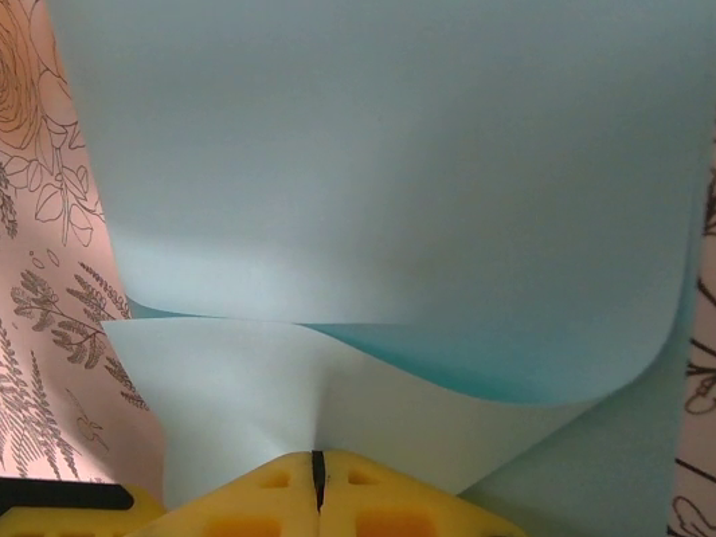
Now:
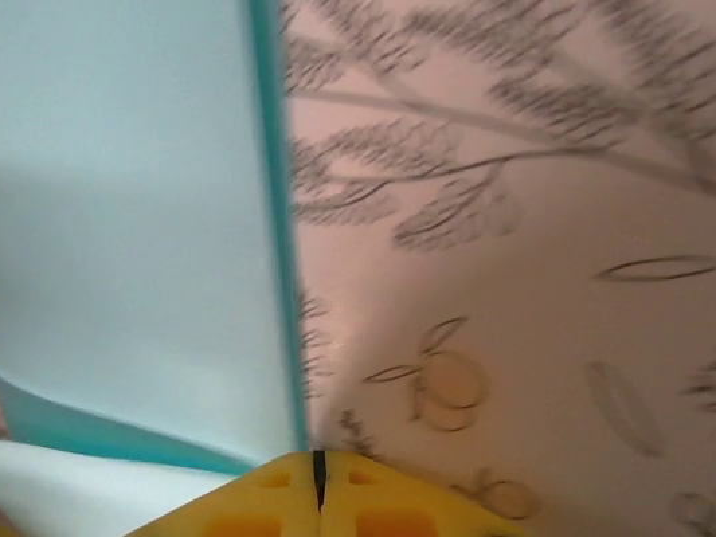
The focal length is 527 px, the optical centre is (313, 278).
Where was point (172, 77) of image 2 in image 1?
out of view
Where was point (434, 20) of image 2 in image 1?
out of view
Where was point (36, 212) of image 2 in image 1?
[201, 17]
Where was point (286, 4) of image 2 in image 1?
out of view
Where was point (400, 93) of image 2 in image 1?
out of view
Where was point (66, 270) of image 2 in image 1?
[242, 101]
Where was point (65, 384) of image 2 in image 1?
[226, 290]
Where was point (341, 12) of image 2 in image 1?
out of view
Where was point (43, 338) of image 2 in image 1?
[199, 226]
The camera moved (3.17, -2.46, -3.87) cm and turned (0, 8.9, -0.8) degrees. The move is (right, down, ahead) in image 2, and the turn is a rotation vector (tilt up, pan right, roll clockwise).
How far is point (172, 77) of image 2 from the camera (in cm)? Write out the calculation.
Same point in image 1: out of view, so can't triangulate
Depth by eye ~ 8.2 cm
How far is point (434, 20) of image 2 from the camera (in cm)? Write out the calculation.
Same point in image 1: out of view, so can't triangulate
Depth by eye ~ 6.1 cm
